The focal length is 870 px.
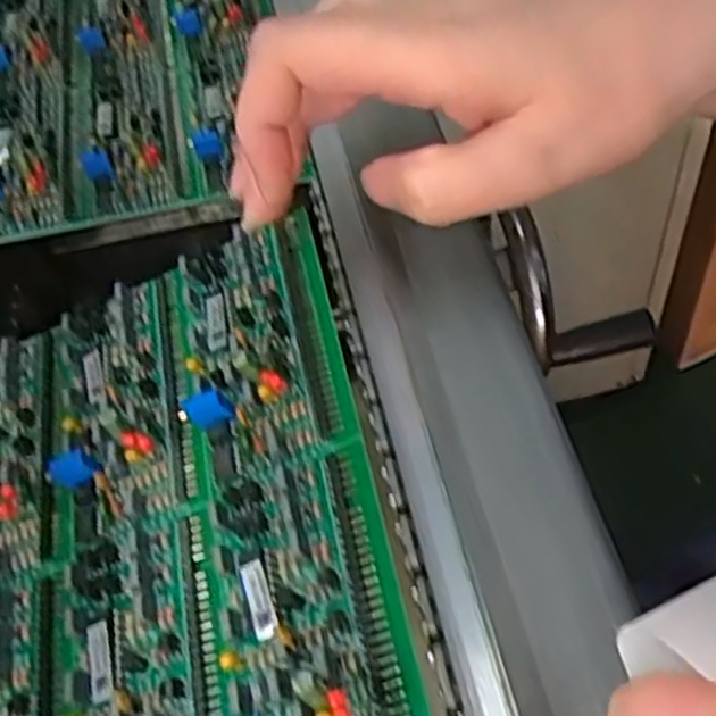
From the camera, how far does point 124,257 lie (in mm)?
380

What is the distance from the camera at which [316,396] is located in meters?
0.222

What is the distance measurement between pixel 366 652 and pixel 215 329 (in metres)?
0.101

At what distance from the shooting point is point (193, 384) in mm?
237

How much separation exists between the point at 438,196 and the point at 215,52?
0.645ft

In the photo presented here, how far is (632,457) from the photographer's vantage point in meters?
1.382

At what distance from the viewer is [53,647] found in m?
0.211

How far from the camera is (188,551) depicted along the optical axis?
0.212 meters

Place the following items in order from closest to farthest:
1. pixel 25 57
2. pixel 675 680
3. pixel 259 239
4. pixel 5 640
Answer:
pixel 675 680, pixel 5 640, pixel 259 239, pixel 25 57

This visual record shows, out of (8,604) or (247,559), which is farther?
(8,604)

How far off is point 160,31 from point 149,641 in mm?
282

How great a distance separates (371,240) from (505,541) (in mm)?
114

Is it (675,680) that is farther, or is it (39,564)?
(39,564)

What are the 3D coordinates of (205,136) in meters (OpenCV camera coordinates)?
(-0.057, -0.083, 0.335)

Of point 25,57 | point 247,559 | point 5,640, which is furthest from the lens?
point 25,57

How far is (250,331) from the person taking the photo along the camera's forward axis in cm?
24.0

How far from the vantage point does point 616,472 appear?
1.379m

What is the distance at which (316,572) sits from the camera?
19.3 centimetres

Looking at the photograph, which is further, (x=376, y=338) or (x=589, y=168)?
(x=376, y=338)

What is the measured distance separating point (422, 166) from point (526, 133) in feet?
0.089

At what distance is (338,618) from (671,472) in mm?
1310

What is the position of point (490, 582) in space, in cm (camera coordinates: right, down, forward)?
(3.3, 5.6, 21.4)

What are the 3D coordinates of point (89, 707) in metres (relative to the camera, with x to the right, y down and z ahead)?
(-0.060, 0.078, 0.197)
